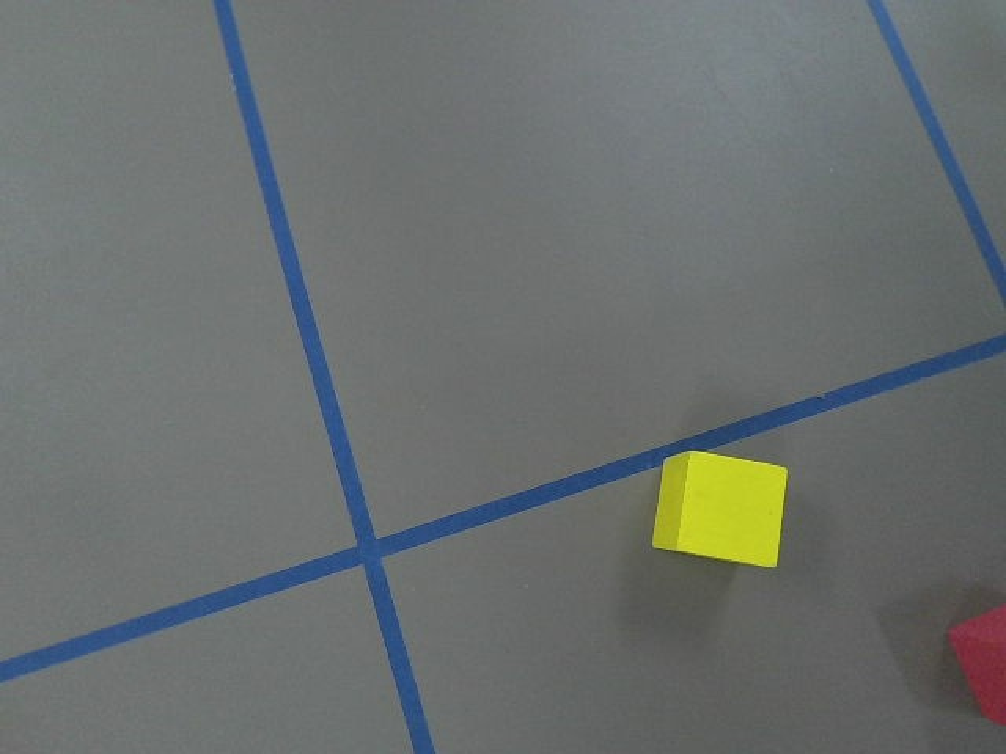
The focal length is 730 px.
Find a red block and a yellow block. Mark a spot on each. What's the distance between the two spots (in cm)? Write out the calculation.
Red block: at (976, 640), depth ≈ 36.6 cm
Yellow block: at (720, 501), depth ≈ 34.9 cm
Difference across the image ≈ 15.3 cm
Depth difference = 36.6 - 34.9 = 1.7 cm
Total distance = √(difference across the image² + depth difference²) = √(15.3² + 1.7²) = 15.4 cm
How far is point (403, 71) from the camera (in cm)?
43.6
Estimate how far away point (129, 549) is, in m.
0.38
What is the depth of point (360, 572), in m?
0.38
